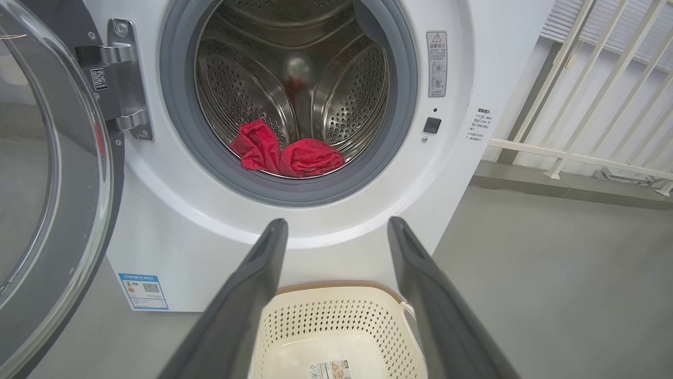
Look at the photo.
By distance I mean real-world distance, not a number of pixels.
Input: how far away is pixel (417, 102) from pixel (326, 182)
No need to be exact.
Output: around 19 cm
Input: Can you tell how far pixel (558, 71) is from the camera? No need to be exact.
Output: around 121 cm
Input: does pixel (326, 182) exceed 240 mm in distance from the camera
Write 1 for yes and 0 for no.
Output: 1
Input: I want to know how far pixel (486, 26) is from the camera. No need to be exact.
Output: around 31 cm
